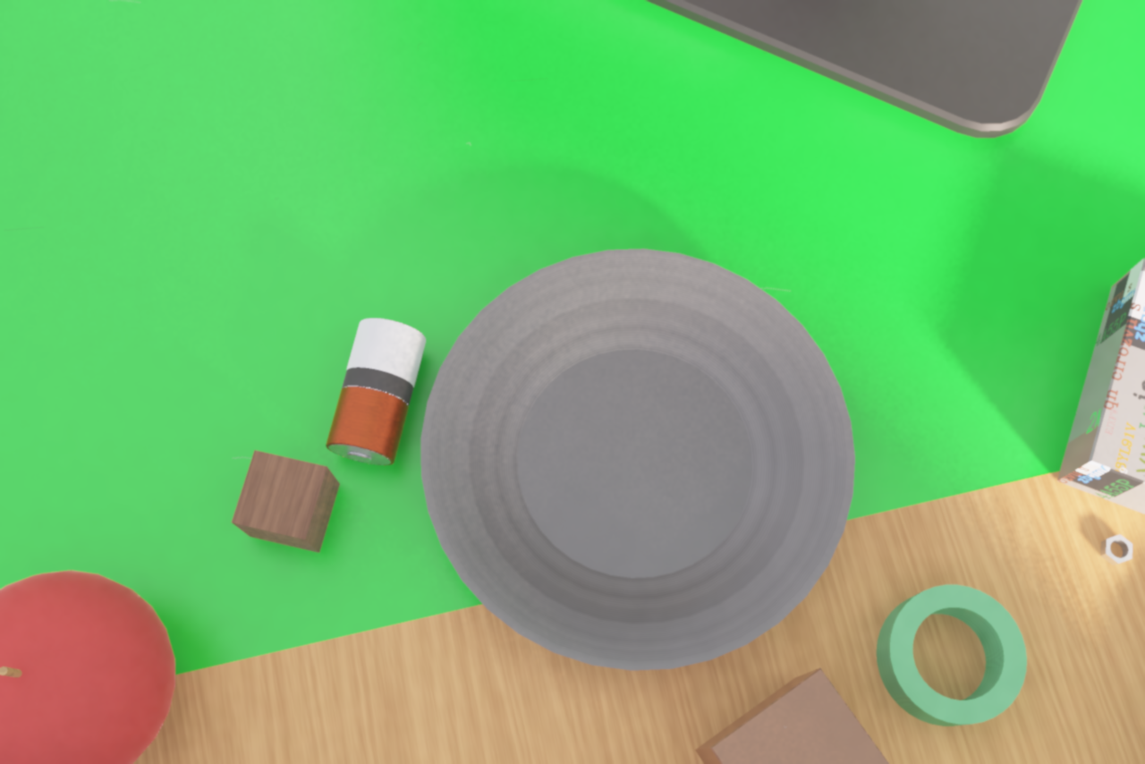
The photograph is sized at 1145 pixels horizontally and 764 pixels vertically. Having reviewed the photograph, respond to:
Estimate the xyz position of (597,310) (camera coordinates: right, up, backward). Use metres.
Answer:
(0.010, 0.028, -0.466)

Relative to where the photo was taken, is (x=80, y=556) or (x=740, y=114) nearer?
(x=80, y=556)

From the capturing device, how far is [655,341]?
46.9cm

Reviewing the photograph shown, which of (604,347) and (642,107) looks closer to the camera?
(604,347)

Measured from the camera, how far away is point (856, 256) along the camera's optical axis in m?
0.488

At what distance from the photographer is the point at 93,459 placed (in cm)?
45.7

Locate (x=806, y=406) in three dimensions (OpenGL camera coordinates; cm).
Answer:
(8.8, -0.9, -45.1)

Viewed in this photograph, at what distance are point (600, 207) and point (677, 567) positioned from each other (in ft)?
0.496

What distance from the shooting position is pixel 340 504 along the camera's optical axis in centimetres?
45.3

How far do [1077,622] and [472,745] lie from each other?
0.226 m

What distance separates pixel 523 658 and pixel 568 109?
227 mm

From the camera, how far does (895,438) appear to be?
0.464m

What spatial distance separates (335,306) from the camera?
0.478 meters

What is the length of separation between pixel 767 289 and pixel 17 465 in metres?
0.298

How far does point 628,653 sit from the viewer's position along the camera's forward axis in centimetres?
41.7

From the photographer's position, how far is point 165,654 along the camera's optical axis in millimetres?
398
